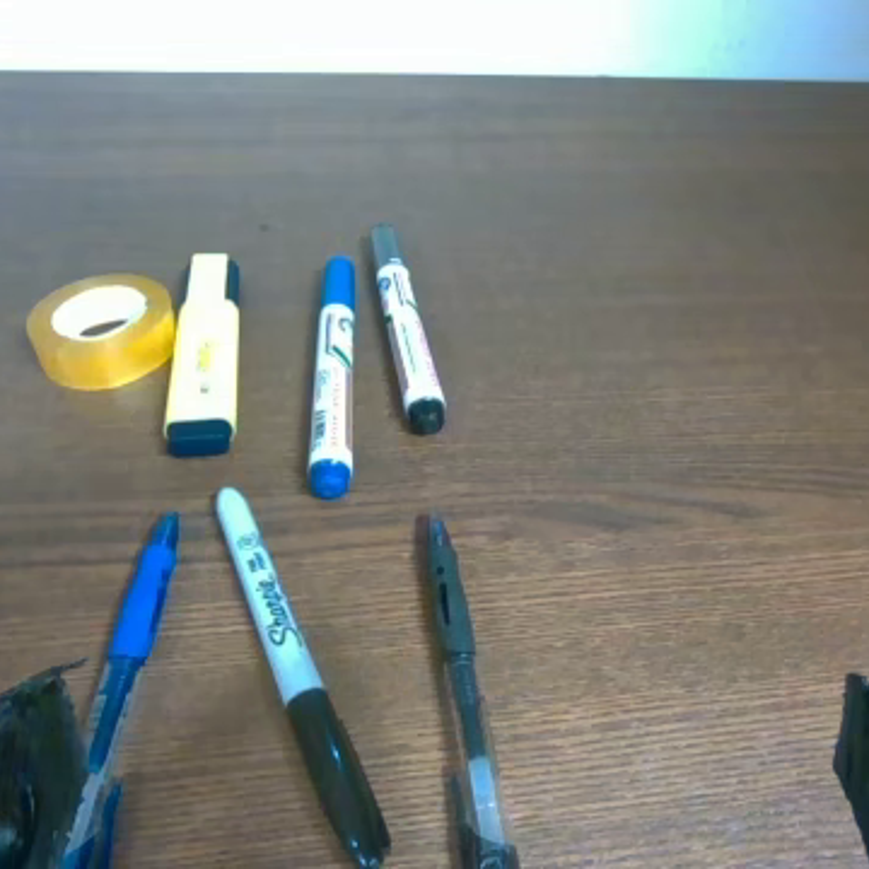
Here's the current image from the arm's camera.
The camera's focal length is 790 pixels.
**Question:** If motion from the blue marker at [141, 616]'s position to the blue-capped marker at [334, 348]'s position continued one more equal step, would it end up to the right or left of the blue-capped marker at [334, 348]?
(1) right
(2) left
**Answer:** (1)

**Question:** If this photo were printed on thin paper and held up to a light, would the blue-capped marker at [334, 348] look to the right or left of the blue marker at [141, 616] when seen from the back?
(1) left
(2) right
**Answer:** (1)

